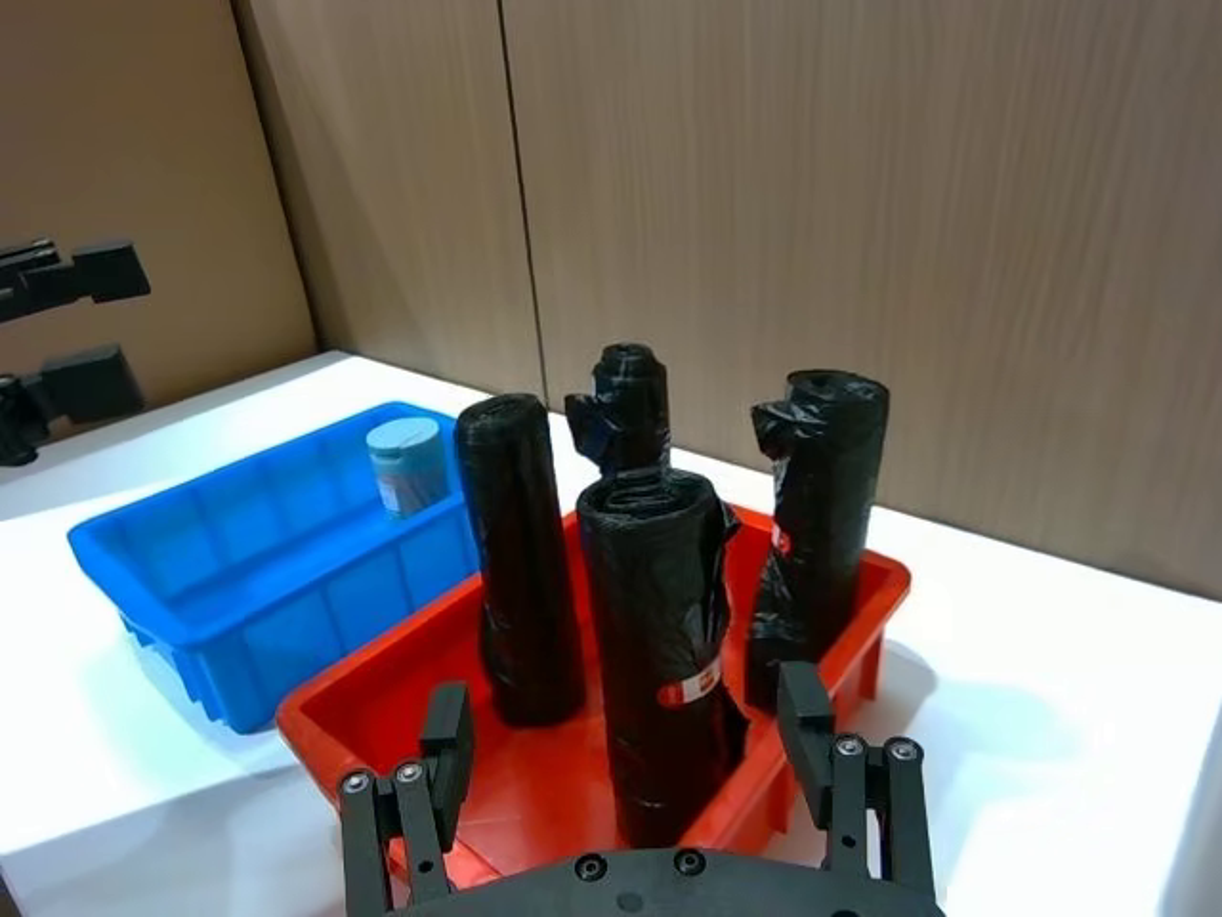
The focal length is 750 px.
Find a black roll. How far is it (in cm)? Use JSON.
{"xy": [503, 444], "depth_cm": 31.1}
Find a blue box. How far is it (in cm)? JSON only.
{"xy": [270, 564], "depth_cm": 52.5}
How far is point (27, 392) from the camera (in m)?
0.196
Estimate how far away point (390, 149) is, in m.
0.744
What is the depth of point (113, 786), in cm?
36.5
